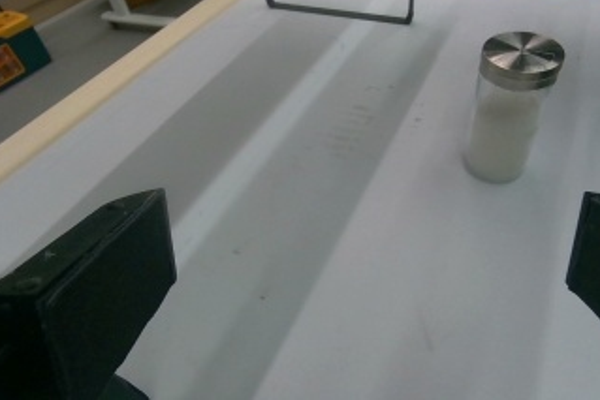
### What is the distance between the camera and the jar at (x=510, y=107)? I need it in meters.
The jar at (x=510, y=107) sits about 0.230 m away.

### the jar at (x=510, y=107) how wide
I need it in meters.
That'd be about 0.037 m.

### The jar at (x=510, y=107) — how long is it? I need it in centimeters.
Looks like 9.2 cm.

